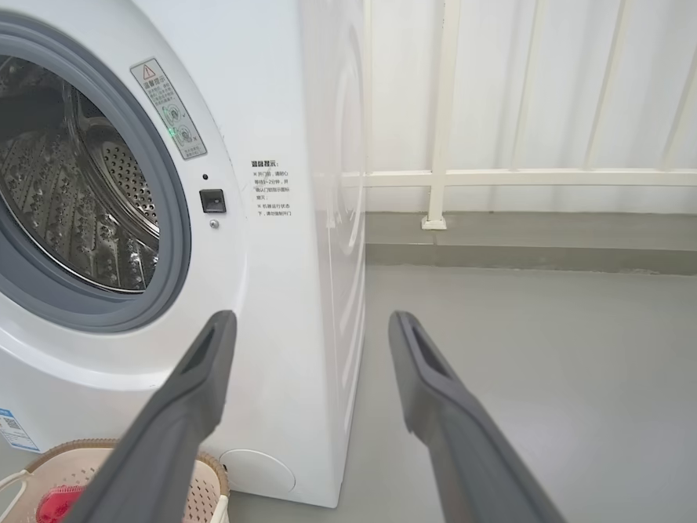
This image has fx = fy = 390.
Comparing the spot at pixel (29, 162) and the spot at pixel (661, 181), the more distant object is the spot at pixel (661, 181).
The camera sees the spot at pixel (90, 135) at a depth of 25 inches.
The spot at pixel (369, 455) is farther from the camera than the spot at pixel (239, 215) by 11 inches.
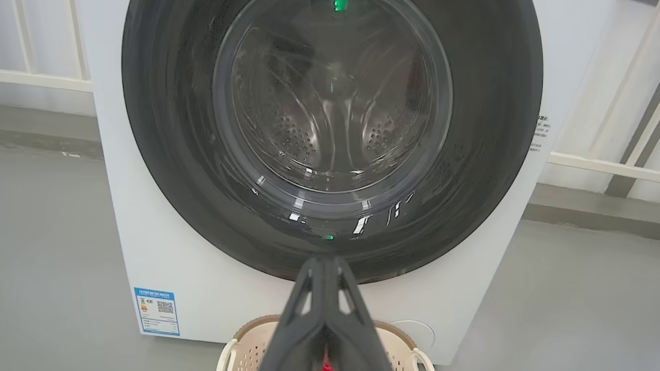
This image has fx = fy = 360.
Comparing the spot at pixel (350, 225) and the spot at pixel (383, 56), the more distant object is the spot at pixel (350, 225).
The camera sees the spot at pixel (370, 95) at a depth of 18 inches.
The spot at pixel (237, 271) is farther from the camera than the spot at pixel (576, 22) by 6 inches.
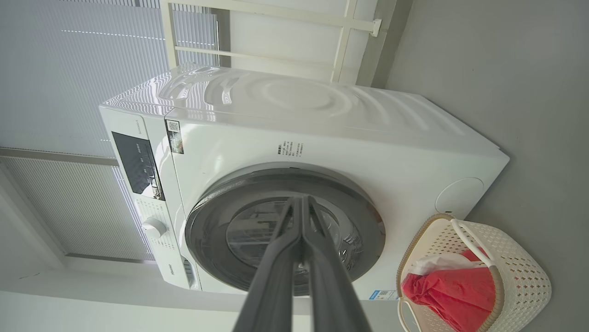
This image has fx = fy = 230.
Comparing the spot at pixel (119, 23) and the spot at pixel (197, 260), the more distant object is the spot at pixel (119, 23).
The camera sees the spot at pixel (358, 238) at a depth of 21 inches.
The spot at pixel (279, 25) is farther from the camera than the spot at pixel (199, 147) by 27 inches.
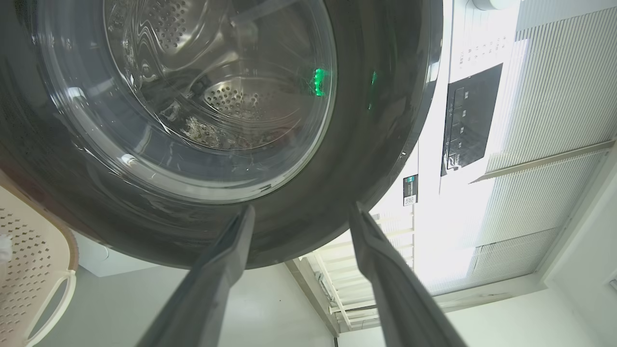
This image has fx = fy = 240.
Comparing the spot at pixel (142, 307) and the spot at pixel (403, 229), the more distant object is the spot at pixel (403, 229).
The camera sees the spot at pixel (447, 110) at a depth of 12 inches.
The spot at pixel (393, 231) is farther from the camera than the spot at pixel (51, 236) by 53 inches.
